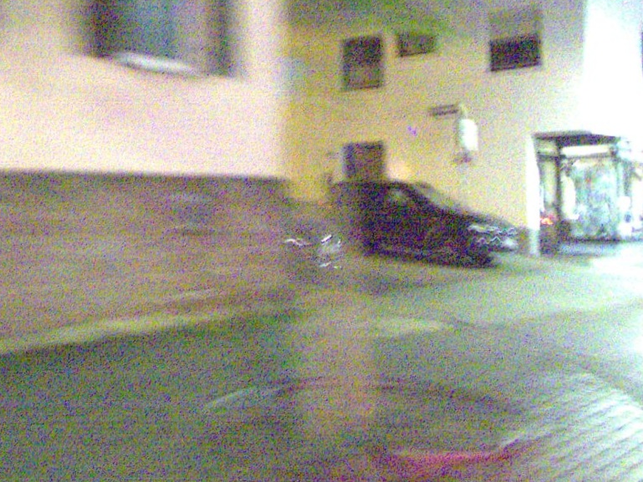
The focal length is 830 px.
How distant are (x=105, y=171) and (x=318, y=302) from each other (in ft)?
13.1

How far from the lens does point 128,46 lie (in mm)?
8142

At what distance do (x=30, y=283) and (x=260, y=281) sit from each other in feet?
11.1

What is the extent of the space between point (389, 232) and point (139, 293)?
33.1 feet

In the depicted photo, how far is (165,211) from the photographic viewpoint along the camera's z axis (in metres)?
8.63

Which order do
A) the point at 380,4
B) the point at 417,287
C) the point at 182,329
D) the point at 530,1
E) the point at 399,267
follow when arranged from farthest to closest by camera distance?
the point at 530,1, the point at 399,267, the point at 417,287, the point at 182,329, the point at 380,4

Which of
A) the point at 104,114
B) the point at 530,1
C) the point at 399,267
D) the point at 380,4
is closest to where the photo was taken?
the point at 380,4

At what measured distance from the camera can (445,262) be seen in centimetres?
1699

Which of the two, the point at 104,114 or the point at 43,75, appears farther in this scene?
the point at 104,114

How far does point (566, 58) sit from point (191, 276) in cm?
1336

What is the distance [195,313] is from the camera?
8979 millimetres

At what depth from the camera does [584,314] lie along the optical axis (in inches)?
442

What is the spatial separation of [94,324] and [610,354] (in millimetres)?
4865

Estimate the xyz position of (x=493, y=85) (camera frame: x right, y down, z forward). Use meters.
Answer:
(4.05, -3.67, 21.70)

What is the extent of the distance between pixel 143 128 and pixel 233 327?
227 centimetres

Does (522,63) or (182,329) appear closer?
(182,329)

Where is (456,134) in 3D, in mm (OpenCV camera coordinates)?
(3115, -2471, 21248)

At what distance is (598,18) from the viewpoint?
774 inches

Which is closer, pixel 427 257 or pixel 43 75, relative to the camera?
pixel 43 75

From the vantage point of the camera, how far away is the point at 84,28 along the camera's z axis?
773 cm

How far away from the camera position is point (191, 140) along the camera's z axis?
901 centimetres

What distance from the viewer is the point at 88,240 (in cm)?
771

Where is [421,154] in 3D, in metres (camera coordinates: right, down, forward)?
(2.37, -2.08, 21.74)
